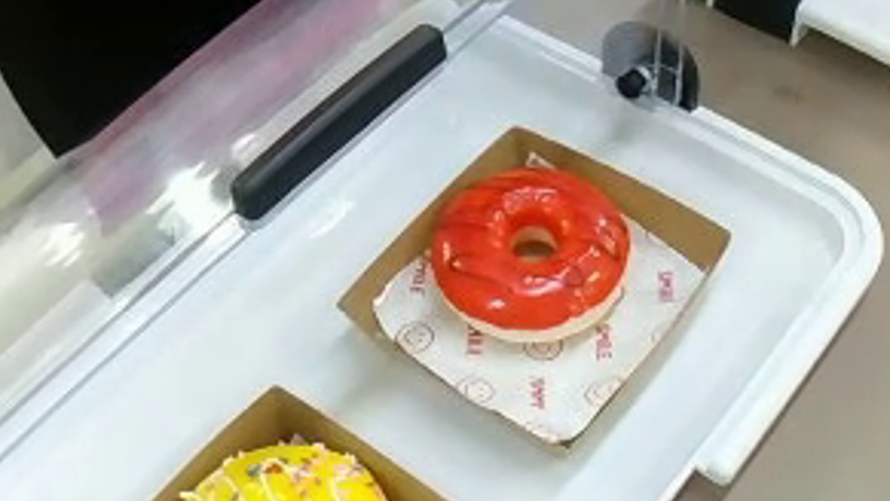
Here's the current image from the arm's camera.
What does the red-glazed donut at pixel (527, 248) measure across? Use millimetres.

90 mm

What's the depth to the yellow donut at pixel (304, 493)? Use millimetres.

444 mm

